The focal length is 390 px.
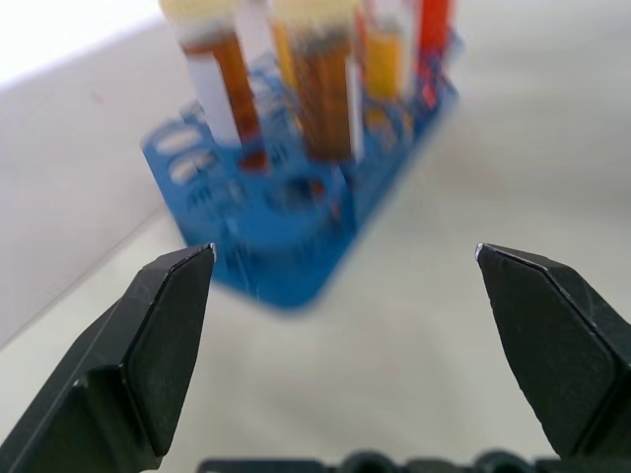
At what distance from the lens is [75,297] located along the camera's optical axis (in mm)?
217

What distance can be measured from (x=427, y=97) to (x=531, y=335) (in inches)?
8.78

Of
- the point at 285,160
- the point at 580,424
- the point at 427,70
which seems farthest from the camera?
the point at 427,70

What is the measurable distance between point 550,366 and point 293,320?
0.398 feet

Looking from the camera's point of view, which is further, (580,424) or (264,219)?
(264,219)

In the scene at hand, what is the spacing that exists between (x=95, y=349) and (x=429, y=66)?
0.27 m

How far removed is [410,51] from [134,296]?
20.1 centimetres

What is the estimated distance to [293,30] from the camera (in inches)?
6.16

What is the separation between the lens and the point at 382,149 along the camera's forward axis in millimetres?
212

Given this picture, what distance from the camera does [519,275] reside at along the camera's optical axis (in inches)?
3.32

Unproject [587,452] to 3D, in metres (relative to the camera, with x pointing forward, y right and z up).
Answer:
(0.064, 0.045, -0.036)

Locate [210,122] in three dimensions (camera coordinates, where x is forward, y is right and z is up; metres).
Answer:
(0.209, -0.056, 0.061)

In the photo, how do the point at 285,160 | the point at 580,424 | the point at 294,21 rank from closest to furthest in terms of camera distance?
the point at 580,424
the point at 294,21
the point at 285,160

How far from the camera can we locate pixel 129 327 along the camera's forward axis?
6.3 cm

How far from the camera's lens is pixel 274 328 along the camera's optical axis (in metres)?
0.18

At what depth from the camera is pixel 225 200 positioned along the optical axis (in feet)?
0.60

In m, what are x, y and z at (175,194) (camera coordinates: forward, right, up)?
(0.192, -0.068, 0.021)

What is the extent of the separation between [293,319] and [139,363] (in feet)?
0.40

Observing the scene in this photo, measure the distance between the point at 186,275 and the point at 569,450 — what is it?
0.08 m

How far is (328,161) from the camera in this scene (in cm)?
18.8

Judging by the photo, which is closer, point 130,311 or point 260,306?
point 130,311

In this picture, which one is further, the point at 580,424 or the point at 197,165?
the point at 197,165

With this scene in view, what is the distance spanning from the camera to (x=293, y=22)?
0.15 m
